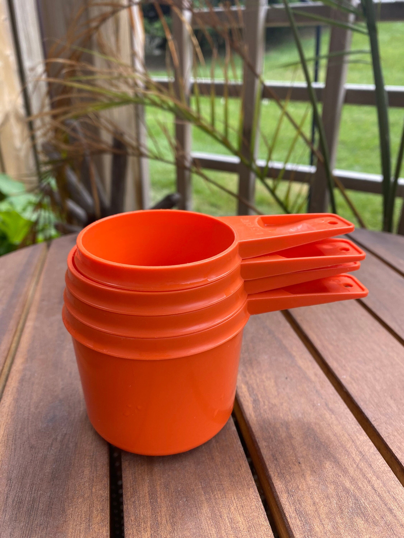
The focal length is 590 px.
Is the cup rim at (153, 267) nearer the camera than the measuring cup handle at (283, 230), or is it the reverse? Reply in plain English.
Measured from the camera, the closer of the cup rim at (153, 267) and the measuring cup handle at (283, 230) is the cup rim.

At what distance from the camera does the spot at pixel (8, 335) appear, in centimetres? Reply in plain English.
Seen from the camera, the spot at pixel (8, 335) lies at a depth of 39.4 centimetres.

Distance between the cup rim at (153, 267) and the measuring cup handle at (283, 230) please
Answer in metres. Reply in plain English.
The vector from the cup rim at (153, 267) to the measuring cup handle at (283, 230) has a length of 0.087 metres.

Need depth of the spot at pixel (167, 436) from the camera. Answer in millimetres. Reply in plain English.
Measured from the camera, the spot at pixel (167, 436) is 288 millimetres away.

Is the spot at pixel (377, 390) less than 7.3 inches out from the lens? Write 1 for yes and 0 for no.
0

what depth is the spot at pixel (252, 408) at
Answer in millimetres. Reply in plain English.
The spot at pixel (252, 408) is at a depth of 337 millimetres.

